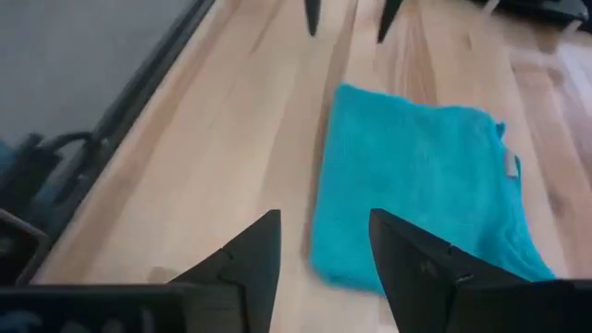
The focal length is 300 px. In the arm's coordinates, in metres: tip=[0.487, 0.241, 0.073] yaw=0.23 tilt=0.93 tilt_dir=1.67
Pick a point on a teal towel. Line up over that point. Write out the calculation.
Teal towel: pixel (413, 156)
Spot straight below the gripper: (291, 271)
Gap right in the image ≈ 0.092 m
Gap up in the image ≈ 0.086 m
Image right, in the arm's axes = (cos(yaw), sin(yaw)) = (cos(0.23), sin(0.23)) = (0.974, 0.228)
Image up, in the arm's axes = (-sin(yaw), cos(yaw)) = (-0.228, 0.974)
Move = gap right × image right + gap up × image up = 0.092 × (0.974, 0.228) + 0.086 × (-0.228, 0.974) = (0.070, 0.105) m
New position = tip + move = (0.487, 0.241) + (0.070, 0.105) = (0.557, 0.346) m
Length of the move = √(0.070² + 0.105²) = 0.126 m
Lined up before the move (within 0.02 m)? 0.126 ≥ 0.02, so no
